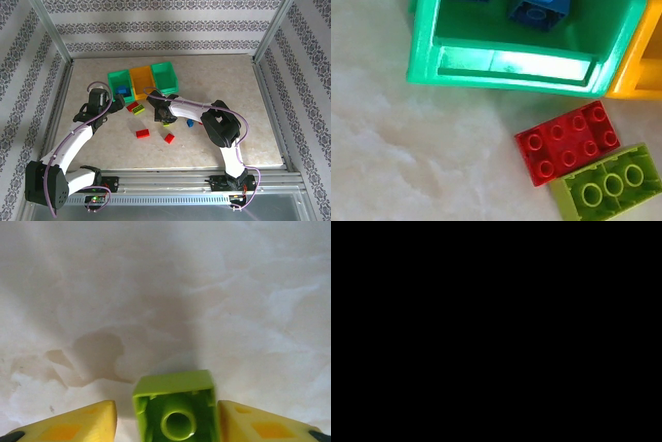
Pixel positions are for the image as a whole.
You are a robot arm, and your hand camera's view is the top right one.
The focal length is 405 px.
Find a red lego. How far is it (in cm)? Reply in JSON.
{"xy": [569, 142], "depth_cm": 24.3}
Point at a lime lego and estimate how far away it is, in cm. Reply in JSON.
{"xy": [608, 185], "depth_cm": 24.7}
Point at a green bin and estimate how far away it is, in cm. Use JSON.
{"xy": [510, 68], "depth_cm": 22.6}
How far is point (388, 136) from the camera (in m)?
0.232
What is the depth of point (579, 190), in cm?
23.3
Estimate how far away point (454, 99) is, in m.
0.251
